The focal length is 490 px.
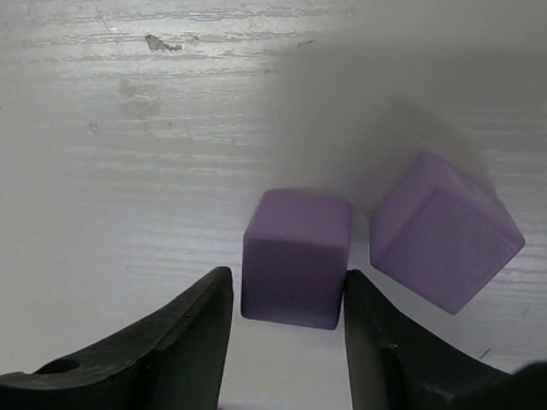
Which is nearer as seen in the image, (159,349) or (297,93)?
(159,349)

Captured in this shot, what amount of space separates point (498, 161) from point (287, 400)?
12.3 centimetres

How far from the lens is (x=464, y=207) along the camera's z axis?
0.12m

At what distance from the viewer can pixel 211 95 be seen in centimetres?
15.0

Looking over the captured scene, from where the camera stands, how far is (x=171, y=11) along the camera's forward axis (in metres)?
0.14

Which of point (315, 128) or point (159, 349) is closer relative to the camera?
point (159, 349)

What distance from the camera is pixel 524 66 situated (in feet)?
0.43

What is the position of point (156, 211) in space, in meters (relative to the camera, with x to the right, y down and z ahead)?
(-0.040, 0.002, 0.170)

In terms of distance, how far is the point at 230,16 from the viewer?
0.14m

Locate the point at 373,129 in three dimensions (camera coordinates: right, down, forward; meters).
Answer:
(0.030, -0.023, 0.146)

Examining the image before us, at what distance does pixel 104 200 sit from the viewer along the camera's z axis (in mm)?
171

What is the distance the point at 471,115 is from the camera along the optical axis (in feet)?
0.46

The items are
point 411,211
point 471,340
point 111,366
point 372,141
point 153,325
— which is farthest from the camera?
point 471,340

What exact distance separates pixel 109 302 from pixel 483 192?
140 mm

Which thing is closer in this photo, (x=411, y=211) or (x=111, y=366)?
(x=111, y=366)

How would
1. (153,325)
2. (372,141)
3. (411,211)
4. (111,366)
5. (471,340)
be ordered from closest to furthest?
(111,366) → (153,325) → (411,211) → (372,141) → (471,340)

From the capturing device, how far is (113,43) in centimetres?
14.9

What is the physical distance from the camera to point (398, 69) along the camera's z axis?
0.14 metres

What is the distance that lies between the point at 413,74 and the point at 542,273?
3.13 inches

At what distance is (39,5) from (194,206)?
7.5 cm

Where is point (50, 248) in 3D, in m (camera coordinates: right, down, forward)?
(-0.082, 0.016, 0.183)

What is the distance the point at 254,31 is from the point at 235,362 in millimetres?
123

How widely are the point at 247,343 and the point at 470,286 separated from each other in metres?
0.09
